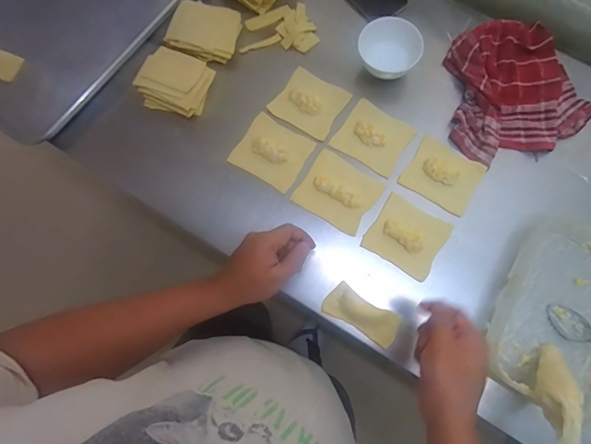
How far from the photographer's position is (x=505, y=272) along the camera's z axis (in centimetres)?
48.1

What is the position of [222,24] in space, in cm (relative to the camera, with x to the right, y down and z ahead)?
(-12.2, -33.9, 59.7)

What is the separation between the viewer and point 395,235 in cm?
49.7

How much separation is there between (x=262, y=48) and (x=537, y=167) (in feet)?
1.65

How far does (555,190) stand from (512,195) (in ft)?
0.22

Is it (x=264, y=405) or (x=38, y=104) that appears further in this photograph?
(x=38, y=104)

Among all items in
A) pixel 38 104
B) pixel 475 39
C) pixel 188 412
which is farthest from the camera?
pixel 38 104

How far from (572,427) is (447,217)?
0.29 m

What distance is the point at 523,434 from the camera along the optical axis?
1.402 ft

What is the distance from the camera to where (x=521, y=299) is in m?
0.47

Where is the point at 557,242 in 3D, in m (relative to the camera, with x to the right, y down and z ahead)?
(0.400, 0.031, 0.483)

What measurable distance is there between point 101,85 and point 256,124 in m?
0.27

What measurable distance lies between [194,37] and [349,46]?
268 mm

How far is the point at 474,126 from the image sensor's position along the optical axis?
0.52 meters

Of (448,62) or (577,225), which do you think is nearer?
(577,225)

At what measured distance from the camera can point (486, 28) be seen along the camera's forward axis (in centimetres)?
53.5

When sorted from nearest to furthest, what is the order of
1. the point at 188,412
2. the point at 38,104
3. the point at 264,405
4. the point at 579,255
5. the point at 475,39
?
the point at 188,412, the point at 264,405, the point at 579,255, the point at 475,39, the point at 38,104

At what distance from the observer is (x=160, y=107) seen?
57.8cm

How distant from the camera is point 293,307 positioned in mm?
1374

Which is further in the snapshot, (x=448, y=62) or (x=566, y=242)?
(x=448, y=62)

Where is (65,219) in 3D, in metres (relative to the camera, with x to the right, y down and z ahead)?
(-1.033, -0.012, 1.646)

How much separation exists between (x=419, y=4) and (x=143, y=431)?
2.273 feet

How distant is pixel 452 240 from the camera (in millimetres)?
495
